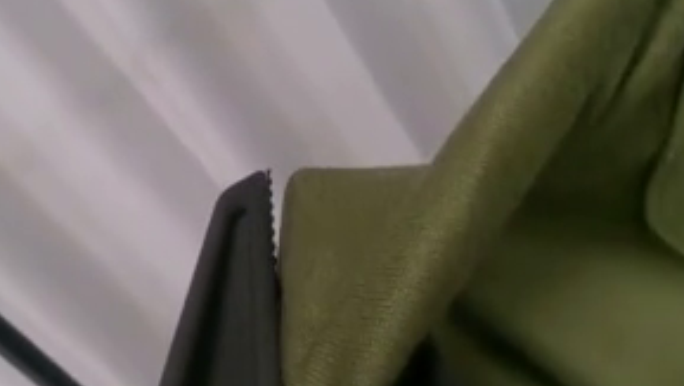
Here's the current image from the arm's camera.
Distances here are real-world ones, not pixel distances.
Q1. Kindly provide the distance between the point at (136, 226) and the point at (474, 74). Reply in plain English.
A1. 0.577 m

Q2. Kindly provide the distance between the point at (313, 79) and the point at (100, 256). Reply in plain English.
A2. 0.431 m

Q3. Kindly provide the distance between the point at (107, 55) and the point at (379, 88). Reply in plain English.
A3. 0.414 m

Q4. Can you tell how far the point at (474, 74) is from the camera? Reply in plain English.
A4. 1.252 m from the camera.

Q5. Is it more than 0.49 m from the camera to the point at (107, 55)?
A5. yes

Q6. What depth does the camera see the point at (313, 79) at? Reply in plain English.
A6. It's roughly 1.157 m from the lens.

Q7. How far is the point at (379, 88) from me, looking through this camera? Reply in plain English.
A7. Roughly 1.200 m from the viewpoint.

